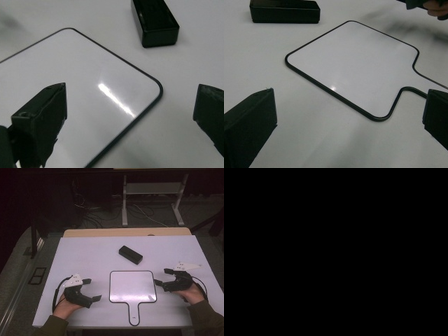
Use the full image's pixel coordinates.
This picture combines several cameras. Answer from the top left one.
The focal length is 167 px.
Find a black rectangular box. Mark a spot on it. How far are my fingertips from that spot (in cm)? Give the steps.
Where the fingertips would meet: pixel (126, 89), depth ~ 11.2 cm
Black rectangular box: pixel (154, 19), depth ~ 23.1 cm
Forward = object depth - fingertip depth = 23.1 - 11.2 = 11.9 cm
Right of the fingertips ~ 4.8 cm
Down from the fingertips ~ -9.0 cm
Distance = sqrt(forward**2 + right**2 + down**2) = sqrt(11.9**2 + 4.8**2 + (-9.0)**2) = 15.7 cm
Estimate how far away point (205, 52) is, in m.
0.215
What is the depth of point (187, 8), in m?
0.292
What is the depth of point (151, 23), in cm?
22.5
